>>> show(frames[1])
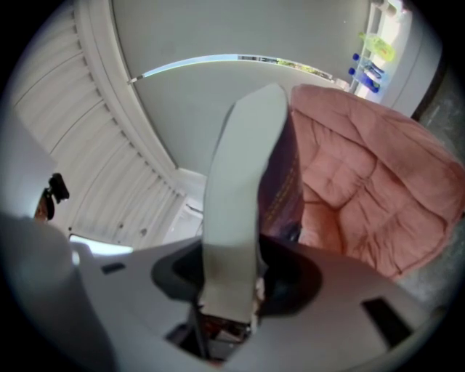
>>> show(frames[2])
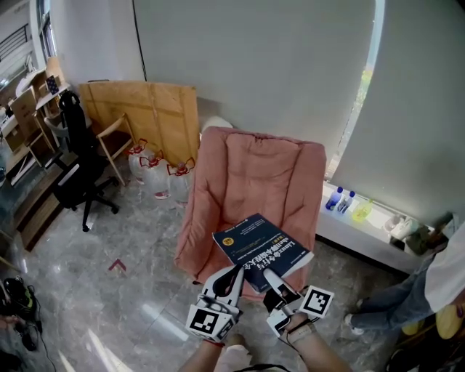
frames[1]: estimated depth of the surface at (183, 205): 293.6 cm
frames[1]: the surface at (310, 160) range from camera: 51.0 cm
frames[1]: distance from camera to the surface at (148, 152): 147.7 cm
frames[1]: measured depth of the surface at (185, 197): 294.9 cm
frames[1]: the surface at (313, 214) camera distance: 46.0 cm
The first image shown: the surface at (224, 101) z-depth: 76.4 cm
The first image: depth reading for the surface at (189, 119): 103.5 cm
